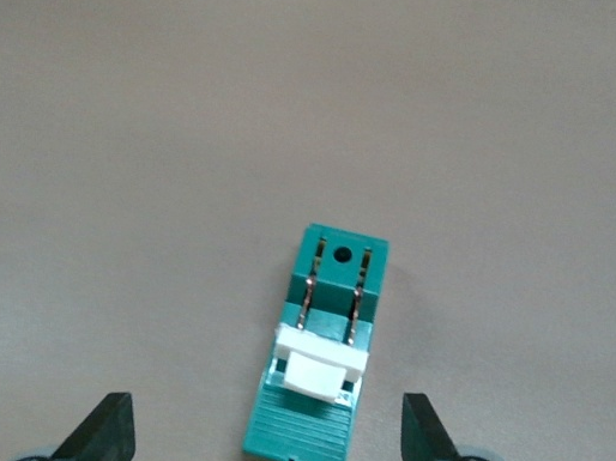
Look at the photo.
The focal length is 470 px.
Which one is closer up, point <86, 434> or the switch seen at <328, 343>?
point <86, 434>
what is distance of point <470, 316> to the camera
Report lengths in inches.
9.7 inches
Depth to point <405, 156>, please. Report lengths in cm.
30.7 centimetres
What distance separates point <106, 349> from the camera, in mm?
230 millimetres
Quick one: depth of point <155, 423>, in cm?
21.1 centimetres
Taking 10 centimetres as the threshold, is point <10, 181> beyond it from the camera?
yep
